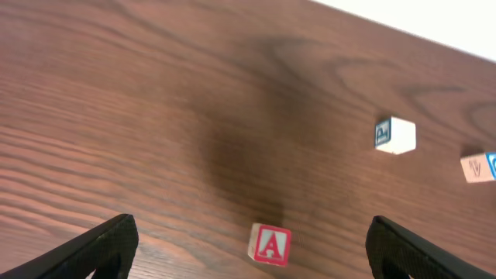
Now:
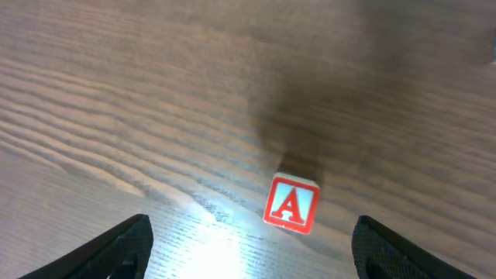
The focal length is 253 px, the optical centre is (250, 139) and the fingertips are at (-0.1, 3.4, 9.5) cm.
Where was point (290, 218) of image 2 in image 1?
[272, 256]
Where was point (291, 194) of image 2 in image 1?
[272, 236]
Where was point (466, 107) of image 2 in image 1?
[365, 175]
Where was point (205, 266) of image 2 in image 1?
out of view
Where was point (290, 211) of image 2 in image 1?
[272, 249]
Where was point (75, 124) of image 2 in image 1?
[69, 188]
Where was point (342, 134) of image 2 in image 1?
[297, 193]
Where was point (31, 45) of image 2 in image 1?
[29, 114]
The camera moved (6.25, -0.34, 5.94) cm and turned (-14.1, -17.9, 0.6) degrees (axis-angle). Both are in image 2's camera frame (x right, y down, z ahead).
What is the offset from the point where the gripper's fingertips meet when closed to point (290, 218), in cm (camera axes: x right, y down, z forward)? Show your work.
Match in image 1: (272, 256)
Lens distortion: small
With the camera's turn undone = (272, 256) rotated by (14.1, 17.9, -0.6) degrees = (353, 192)
Parallax in x = 353 - 290 = 63 px
Pixels from centre = 353 - 250 = 103 px
Depth = (focal length * move right - pixels from centre * move ahead) / parallax = (253 * 6.25 - 103 * 5.94) / 63 = (1581.25 - 611.82) / 63 = 969.43 / 63 = 15.4 cm
Right of the camera = (x - centre x) * depth / focal length = (290 - 250) * 15.4 / 253 = 2.4 cm
Down from the camera = (y - centre y) * depth / focal length = (218 - 139) * 15.4 / 253 = 4.8 cm
From the fingertips = (right, down, depth) - fingertips = (2.4, 4.8, 15.4) - (-0.1, 3.4, 9.5) = (2.5, 1.4, 5.9) cm
Between the fingers? no
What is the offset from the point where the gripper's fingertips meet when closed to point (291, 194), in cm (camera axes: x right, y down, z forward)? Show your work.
Match in image 1: (272, 236)
Lens distortion: small
With the camera's turn undone = (272, 236) rotated by (14.1, 17.9, -0.6) degrees = (354, 173)
Parallax in x = 354 - 291 = 63 px
Pixels from centre = 354 - 250 = 104 px
Depth = (focal length * move right - pixels from centre * move ahead) / parallax = (253 * 6.25 - 104 * 5.94) / 63 = (1581.25 - 617.76) / 63 = 963.49 / 63 = 15.3 cm
Right of the camera = (x - centre x) * depth / focal length = (291 - 250) * 15.3 / 253 = 2.5 cm
Down from the camera = (y - centre y) * depth / focal length = (194 - 139) * 15.3 / 253 = 3.3 cm
From the fingertips = (right, down, depth) - fingertips = (2.5, 3.3, 15.3) - (-0.1, 3.4, 9.5) = (2.6, -0.1, 5.8) cm
Between the fingers? no
